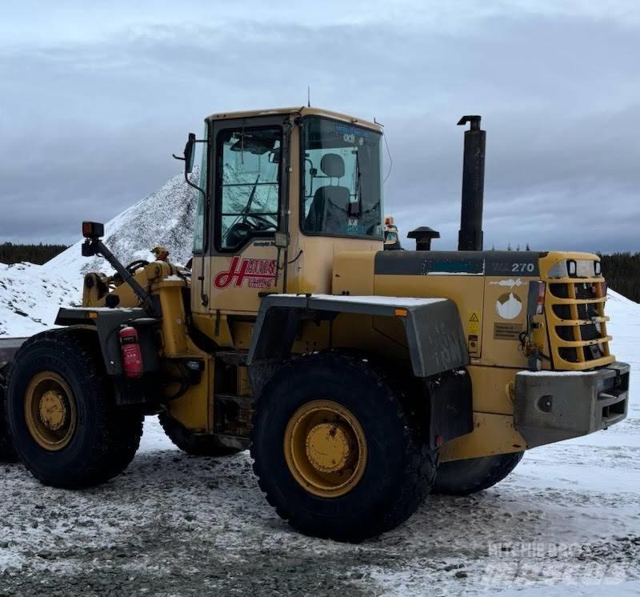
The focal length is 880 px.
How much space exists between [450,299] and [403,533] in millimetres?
1591

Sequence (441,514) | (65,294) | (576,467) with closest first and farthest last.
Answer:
1. (441,514)
2. (576,467)
3. (65,294)

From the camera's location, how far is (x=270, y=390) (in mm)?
5836

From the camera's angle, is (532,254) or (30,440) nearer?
(532,254)

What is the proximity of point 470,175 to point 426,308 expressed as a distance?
65.8 inches

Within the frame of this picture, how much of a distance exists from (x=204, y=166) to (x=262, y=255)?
2.97 ft

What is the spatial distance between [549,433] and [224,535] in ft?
7.21

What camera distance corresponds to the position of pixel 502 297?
5.70 metres

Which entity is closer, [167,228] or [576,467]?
[576,467]

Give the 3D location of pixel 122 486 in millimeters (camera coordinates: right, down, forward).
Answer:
(-1601, 1517, 7086)

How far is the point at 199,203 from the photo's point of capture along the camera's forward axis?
268 inches

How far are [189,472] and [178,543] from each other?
6.63 feet

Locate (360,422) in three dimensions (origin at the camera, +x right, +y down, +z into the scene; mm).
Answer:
(252, 771, 5465)

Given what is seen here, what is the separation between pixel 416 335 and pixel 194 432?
7.68ft

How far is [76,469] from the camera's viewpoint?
683 cm

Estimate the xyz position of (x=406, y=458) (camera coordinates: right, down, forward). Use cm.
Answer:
(52, 97, 532)

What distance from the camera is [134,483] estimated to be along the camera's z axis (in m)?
7.17

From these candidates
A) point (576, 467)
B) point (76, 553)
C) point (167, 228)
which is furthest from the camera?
point (167, 228)

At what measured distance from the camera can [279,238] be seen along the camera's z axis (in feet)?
19.7

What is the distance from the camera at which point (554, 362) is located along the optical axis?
554cm

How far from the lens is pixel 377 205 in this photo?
6.80 meters

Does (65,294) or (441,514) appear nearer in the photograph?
(441,514)

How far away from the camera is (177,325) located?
7.03 metres
